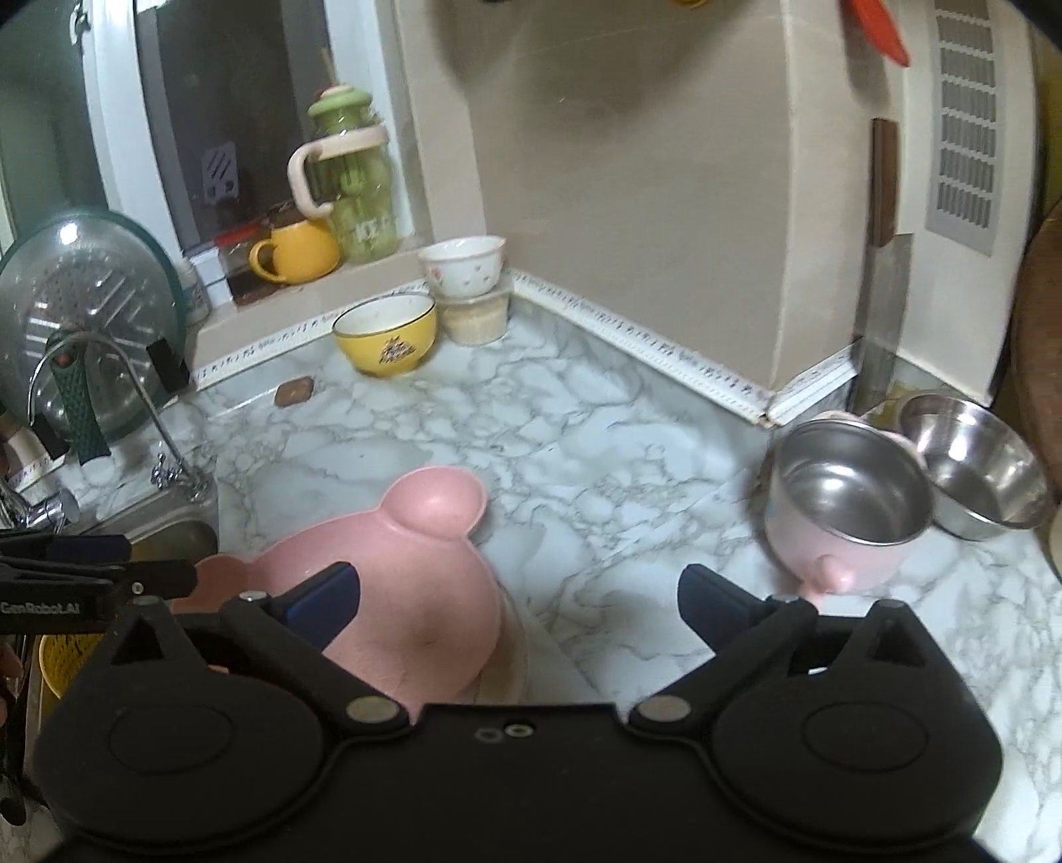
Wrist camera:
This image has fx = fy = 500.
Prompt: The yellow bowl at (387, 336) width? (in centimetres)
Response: 12

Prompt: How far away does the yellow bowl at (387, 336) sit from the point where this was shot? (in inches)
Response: 21

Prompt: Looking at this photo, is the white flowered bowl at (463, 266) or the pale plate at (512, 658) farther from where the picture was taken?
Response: white flowered bowl

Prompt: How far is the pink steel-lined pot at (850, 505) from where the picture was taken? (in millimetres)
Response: 312

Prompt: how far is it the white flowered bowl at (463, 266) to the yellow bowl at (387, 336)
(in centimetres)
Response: 12

